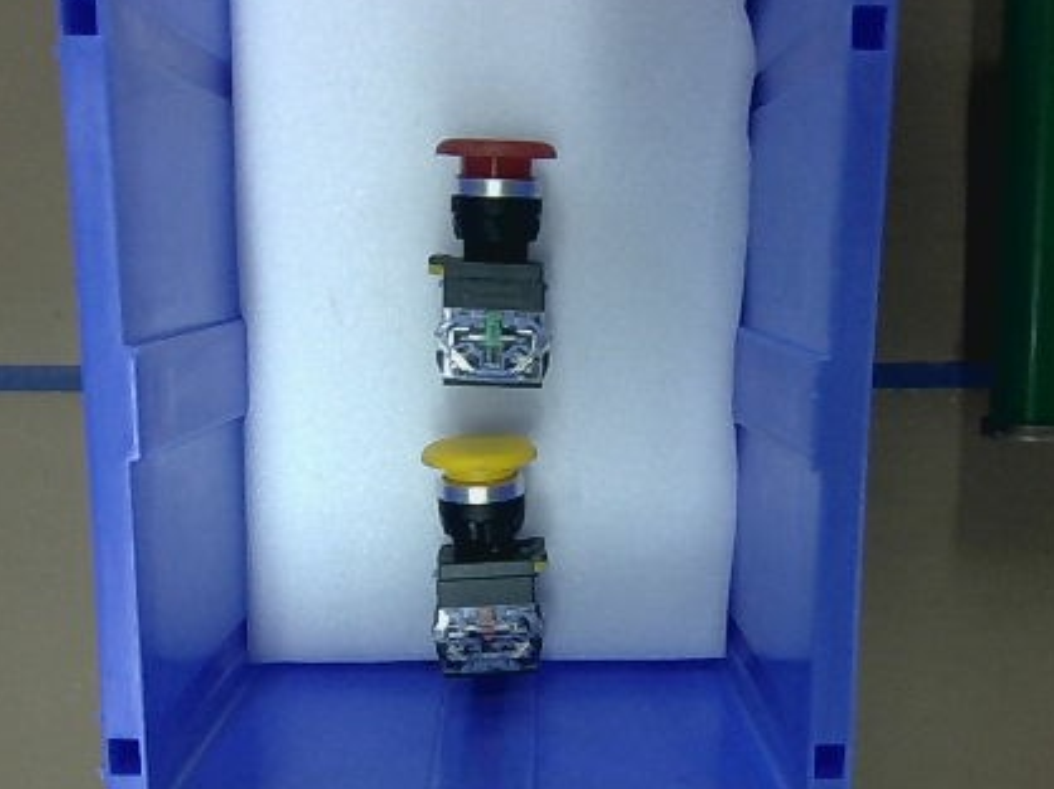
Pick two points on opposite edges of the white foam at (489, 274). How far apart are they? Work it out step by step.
True size ≈ 16.9 cm
Endpoints: (243, 276), (742, 272)
Size in the image = √((742 − 243)² + (276 − 272)²) = 499 px
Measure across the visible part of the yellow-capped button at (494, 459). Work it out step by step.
True size ≈ 3.6 cm
Endpoints: (425, 463), (535, 458)
Size in the image = √((535 − 425)² + (463 − 458)²) = 110 px
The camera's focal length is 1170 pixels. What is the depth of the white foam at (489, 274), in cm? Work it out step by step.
Depth = focal length × true size ÷ size in the image = 1170 × 16.9 ÷ 499 = 39.6 cm
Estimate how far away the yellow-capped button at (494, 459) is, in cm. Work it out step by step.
Depth = focal length × true size ÷ size in the image = 1170 × 3.6 ÷ 110 = 38.3 cm
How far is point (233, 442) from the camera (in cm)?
39.0
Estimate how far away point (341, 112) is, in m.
0.387
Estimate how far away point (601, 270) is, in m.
0.398
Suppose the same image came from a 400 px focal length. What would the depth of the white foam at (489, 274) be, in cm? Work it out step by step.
Depth = focal length × true size ÷ size in the image = 400 × 16.9 ÷ 499 = 13.5 cm
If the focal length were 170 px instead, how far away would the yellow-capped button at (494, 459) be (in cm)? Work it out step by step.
Depth = focal length × true size ÷ size in the image = 170 × 3.6 ÷ 110 = 5.6 cm
